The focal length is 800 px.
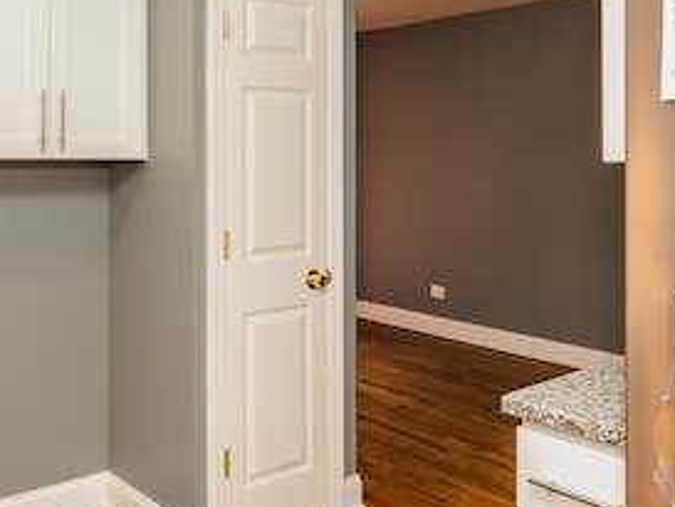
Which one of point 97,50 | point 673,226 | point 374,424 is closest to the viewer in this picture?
point 673,226

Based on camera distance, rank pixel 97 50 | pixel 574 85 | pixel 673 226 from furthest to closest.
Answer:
1. pixel 574 85
2. pixel 97 50
3. pixel 673 226

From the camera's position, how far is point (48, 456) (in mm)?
3116

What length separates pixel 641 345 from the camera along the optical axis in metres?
1.18

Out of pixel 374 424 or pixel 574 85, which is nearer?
pixel 374 424

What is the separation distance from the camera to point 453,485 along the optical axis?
3536 mm

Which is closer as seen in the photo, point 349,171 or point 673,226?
point 673,226

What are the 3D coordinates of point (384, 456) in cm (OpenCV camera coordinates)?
(21, 94, 386)

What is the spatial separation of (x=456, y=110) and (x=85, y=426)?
3864 millimetres

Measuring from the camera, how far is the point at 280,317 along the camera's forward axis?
2986 millimetres

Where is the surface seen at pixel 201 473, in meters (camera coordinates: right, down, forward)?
(-0.47, 0.74, 2.81)

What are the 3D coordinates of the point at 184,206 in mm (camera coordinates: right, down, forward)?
(-536, -167, 2769)

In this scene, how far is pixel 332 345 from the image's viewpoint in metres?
3.15

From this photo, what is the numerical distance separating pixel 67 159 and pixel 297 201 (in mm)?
844

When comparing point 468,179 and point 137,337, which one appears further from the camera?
point 468,179

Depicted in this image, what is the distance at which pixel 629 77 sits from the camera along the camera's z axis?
117cm

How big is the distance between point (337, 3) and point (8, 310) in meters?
1.68

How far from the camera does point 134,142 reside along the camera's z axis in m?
2.92

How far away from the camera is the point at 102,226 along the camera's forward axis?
3157mm

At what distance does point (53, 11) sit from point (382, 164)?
4.38m

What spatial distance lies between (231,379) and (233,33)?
3.98 ft

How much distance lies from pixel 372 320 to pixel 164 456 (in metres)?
4.19

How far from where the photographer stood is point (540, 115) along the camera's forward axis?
5.47 m
